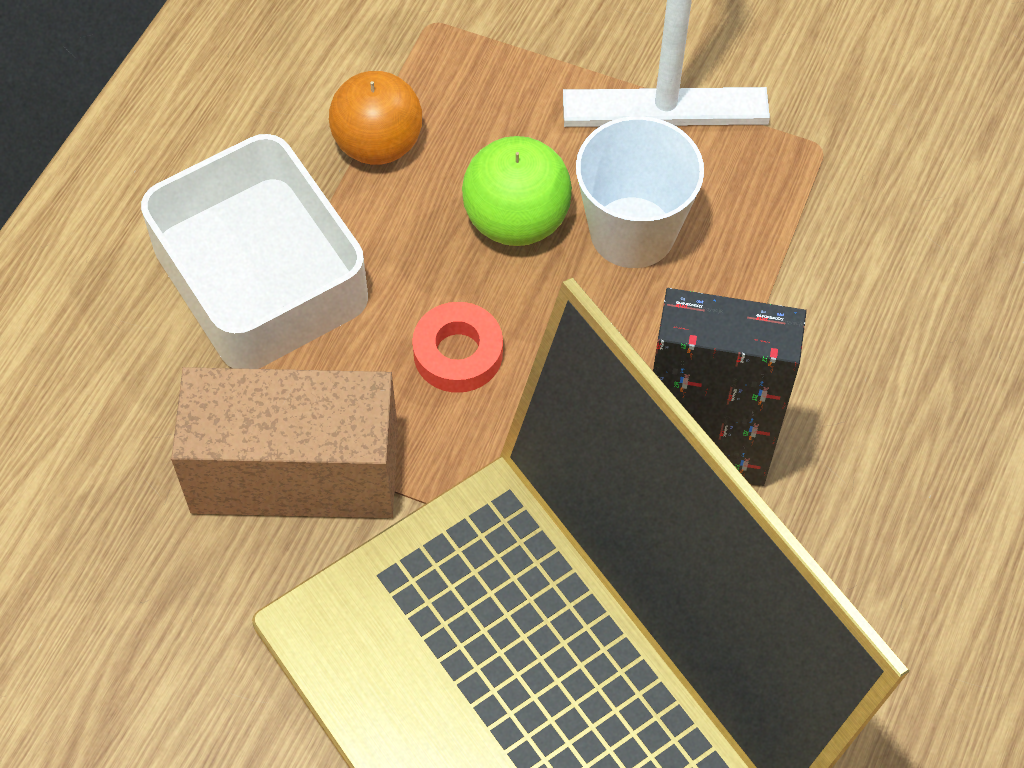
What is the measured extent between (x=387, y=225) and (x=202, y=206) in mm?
140

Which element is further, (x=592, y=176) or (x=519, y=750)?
(x=592, y=176)

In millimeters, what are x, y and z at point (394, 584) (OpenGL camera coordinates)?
(-79, -135, -1235)

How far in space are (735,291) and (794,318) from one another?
219mm

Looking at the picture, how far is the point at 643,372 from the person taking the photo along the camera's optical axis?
1.10m

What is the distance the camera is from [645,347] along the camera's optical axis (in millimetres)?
1339

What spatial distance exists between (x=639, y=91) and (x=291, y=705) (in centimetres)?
55.3

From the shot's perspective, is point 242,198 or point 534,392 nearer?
point 534,392

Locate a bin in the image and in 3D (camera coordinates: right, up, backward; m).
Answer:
(256, 251), at (-0.191, 0.099, -1.374)

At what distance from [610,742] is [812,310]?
0.37m

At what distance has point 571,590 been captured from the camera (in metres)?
1.23

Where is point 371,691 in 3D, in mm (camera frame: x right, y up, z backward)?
(-92, -201, -1200)

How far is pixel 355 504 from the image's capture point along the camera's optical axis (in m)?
1.25

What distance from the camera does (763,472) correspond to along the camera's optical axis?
1.27m

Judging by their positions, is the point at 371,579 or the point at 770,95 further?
the point at 770,95

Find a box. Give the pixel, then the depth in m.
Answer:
[731,370], 1.153 m

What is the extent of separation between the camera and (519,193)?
1320 mm

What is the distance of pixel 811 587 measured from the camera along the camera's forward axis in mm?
1046

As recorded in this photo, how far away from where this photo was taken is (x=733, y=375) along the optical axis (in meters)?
1.16
